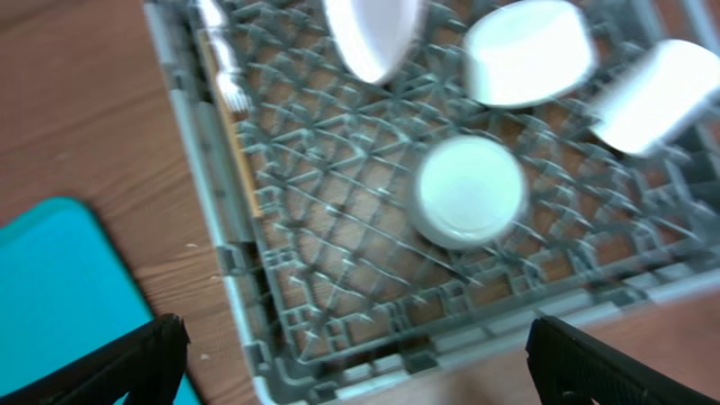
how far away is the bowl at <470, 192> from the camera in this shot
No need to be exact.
33 cm.
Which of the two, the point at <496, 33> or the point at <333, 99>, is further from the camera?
The point at <333, 99>.
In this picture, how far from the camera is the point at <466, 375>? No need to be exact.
41 cm.
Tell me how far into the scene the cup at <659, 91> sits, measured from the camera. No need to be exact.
35 cm.
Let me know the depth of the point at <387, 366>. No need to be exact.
35 cm.
